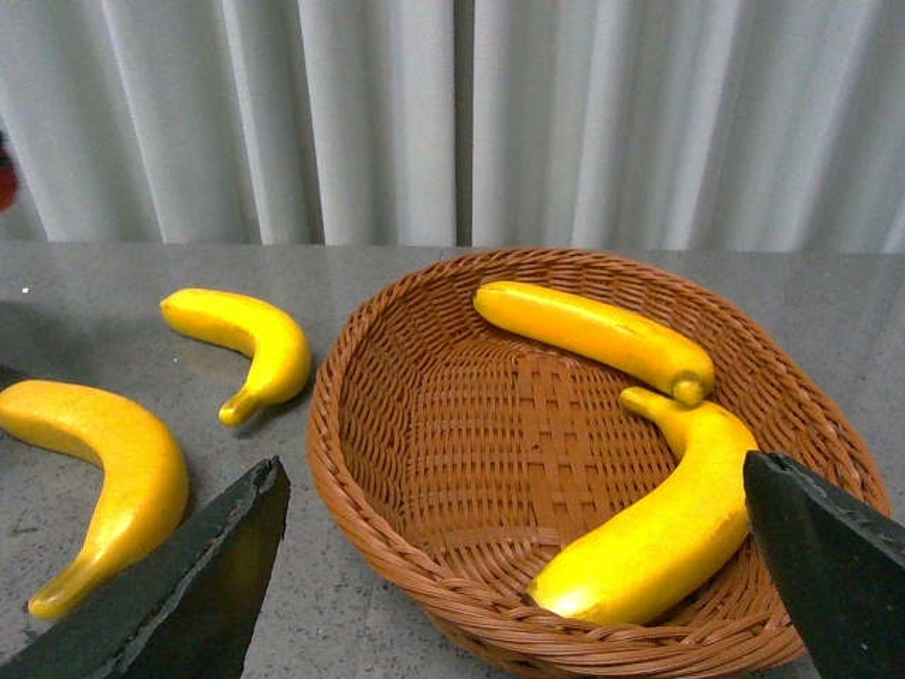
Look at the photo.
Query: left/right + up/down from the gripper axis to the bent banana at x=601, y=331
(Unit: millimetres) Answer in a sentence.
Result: Move the gripper 91 mm to the right and 111 mm down.
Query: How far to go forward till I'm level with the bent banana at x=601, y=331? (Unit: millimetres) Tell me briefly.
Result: Roughly 257 mm ahead of the tips.
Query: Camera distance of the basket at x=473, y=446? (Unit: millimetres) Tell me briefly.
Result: Close to 326 mm.
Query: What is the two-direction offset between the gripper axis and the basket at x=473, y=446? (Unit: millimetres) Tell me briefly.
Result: It's 3 mm to the right and 144 mm down.
